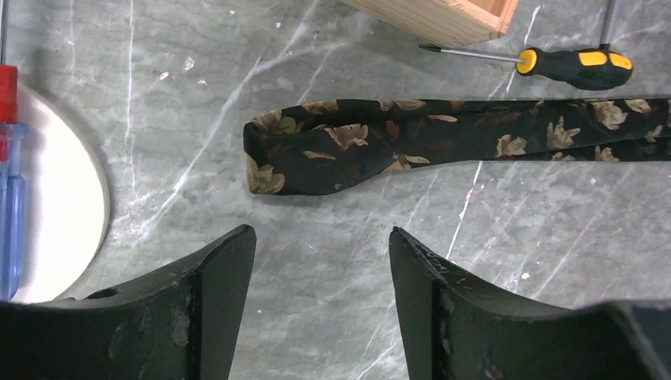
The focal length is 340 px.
Q: How far ahead of your fingertips is the black-and-yellow-handled screwdriver at (595, 69), counting only the way the gripper faces?
A: Approximately 12.0 centimeters
Q: How far apart are the fingertips and the wooden tray at (455, 23)?
A: Approximately 12.0 centimeters
Q: Depth estimate for the white disc at (63, 173), please.
A: Approximately 15.4 centimeters
Q: Left/right offset of the white disc at (63, 173) with respect to the end effector?
A: 11.7 centimeters left
Q: Does the black-and-yellow-handled screwdriver at (595, 69) lie on the left-hand or right-hand side of the gripper?
A: Right
